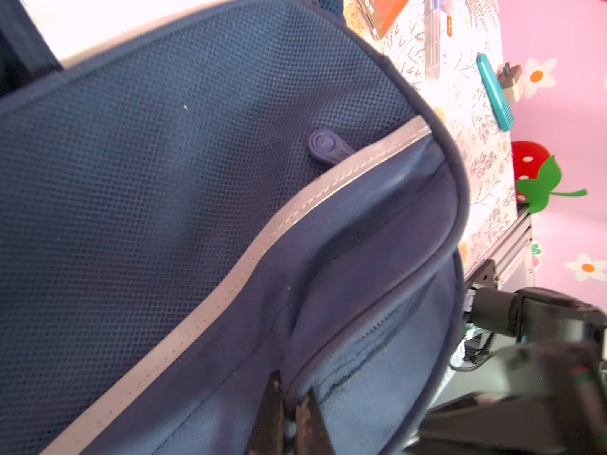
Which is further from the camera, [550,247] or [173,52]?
[550,247]

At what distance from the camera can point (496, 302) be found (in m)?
0.40

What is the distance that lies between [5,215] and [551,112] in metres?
0.76

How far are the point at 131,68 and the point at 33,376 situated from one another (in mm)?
111

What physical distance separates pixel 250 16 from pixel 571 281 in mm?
811

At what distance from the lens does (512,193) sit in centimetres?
55.1

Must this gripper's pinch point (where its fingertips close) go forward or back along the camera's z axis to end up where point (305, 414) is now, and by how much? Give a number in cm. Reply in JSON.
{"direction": "back", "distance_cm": 2.2}

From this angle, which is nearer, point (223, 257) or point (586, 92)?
point (223, 257)

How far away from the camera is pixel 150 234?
0.10 metres

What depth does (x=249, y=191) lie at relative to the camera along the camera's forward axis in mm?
109

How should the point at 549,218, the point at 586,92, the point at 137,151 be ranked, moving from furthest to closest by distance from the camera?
1. the point at 549,218
2. the point at 586,92
3. the point at 137,151

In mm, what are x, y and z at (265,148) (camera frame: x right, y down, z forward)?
(-17, -32, 110)

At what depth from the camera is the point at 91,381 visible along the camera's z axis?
3.55 inches

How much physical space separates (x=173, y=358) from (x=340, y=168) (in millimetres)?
97

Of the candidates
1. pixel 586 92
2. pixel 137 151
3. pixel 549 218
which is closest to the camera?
pixel 137 151

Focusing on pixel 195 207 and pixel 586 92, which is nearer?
pixel 195 207

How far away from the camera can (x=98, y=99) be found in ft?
0.29

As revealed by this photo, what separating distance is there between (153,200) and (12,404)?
0.08 metres

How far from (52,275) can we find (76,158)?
3.9 cm

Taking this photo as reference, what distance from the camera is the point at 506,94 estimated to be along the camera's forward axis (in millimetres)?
484

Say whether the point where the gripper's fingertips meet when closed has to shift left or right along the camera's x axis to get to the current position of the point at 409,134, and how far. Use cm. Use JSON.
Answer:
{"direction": "right", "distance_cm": 4.6}

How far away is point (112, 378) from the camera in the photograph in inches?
3.66

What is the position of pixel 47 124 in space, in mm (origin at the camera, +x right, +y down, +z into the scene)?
(-87, -33, 83)

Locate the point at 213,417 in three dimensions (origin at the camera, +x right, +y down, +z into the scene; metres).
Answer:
(-0.036, 0.070, 0.096)

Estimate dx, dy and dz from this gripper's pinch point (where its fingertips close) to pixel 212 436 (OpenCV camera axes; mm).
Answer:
(-30, 23, 4)

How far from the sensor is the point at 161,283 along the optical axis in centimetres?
10.0

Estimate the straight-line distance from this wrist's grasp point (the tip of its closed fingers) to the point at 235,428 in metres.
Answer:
0.03
